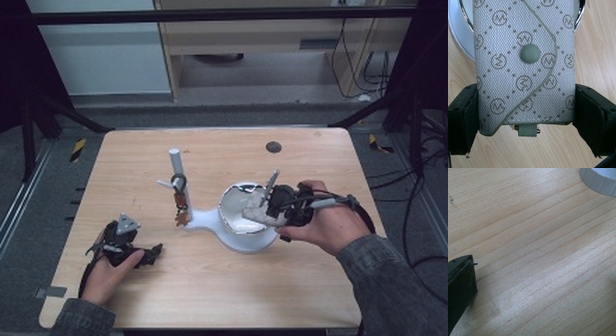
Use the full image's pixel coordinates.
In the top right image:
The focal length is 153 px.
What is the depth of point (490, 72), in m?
0.081
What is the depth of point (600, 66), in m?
0.305
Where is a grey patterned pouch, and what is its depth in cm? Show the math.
Pixel: (523, 59)
Edge pixels: (477, 67), (573, 67)
Size in pixels = 573 - 477 = 96 px
True size ≈ 5.3 cm
Depth = focal length * true size / size in pixels = 153 * 5.3 / 96 = 8.4 cm
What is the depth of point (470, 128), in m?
0.073
